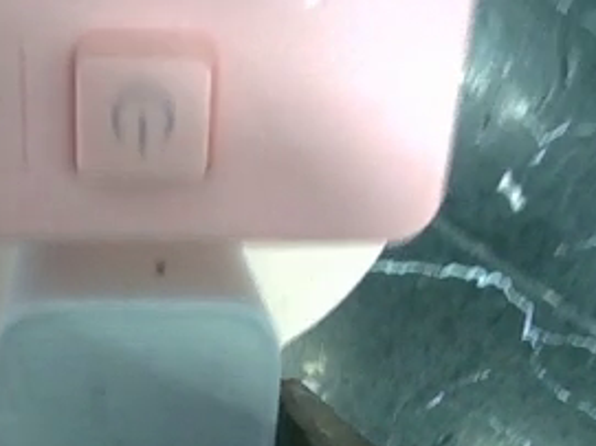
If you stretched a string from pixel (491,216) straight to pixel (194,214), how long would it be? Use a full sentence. From pixel (491,216) to pixel (194,214) it is 4.6 in.
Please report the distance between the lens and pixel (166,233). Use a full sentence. Pixel (166,233) appears at a camera distance of 3.2 in.
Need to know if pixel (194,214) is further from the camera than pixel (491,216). No
